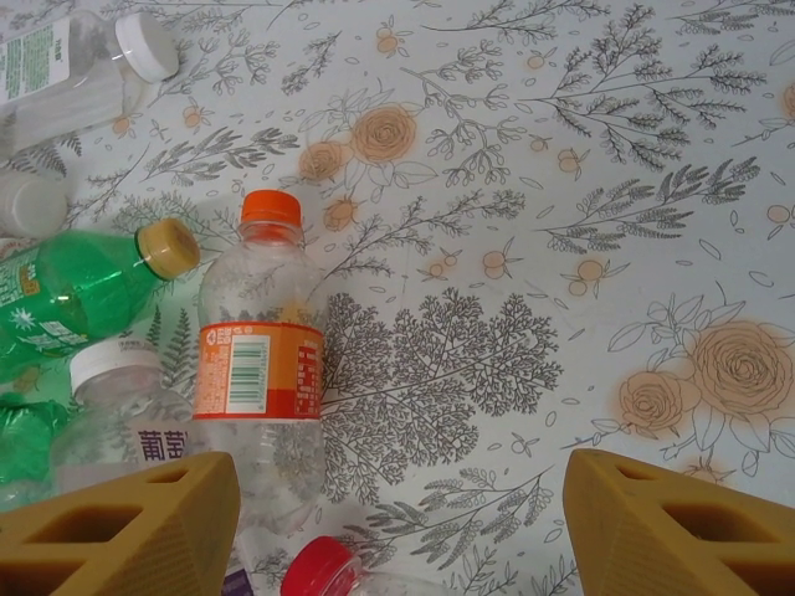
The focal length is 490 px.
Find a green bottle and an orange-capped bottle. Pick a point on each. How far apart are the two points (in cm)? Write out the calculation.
Green bottle: at (72, 291), depth ≈ 24.4 cm
Orange-capped bottle: at (263, 304), depth ≈ 22.2 cm
Gap across the image ≈ 10.3 cm
Depth gap = 24.4 - 22.2 = 2.2 cm
Straight-line distance = √(gap across the image² + depth gap²) = √(10.3² + 2.2²) = 10.5 cm
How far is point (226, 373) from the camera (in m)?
0.206
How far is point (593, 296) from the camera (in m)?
0.239
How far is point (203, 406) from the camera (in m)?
0.206
